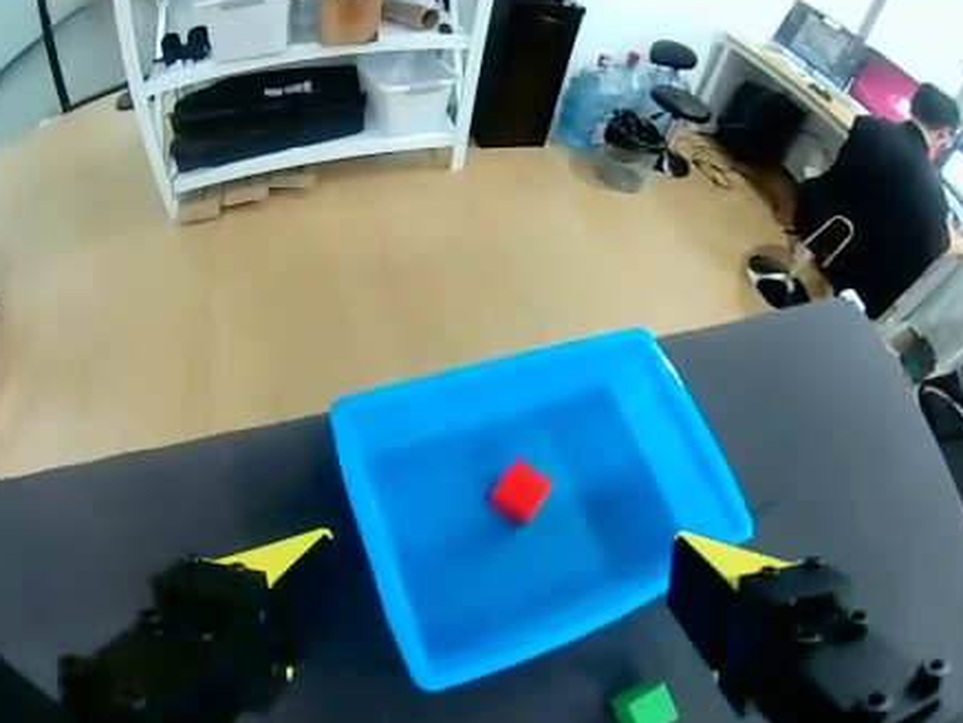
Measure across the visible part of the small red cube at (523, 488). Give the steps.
Real size: about 3.4 cm
Edges: (506, 515), (536, 471)
Size in the image = sqrt((536 - 506)^2 + (515 - 471)^2) = 53 px
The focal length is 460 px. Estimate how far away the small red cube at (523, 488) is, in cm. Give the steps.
Distance from the camera = focal length * real size / size in the image = 460 * 3.4 / 53 = 29.5 cm
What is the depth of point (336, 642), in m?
0.241
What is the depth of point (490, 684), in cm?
24.5
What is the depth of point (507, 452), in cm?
32.9
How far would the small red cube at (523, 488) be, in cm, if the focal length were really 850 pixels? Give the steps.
Distance from the camera = focal length * real size / size in the image = 850 * 3.4 / 53 = 54.5 cm
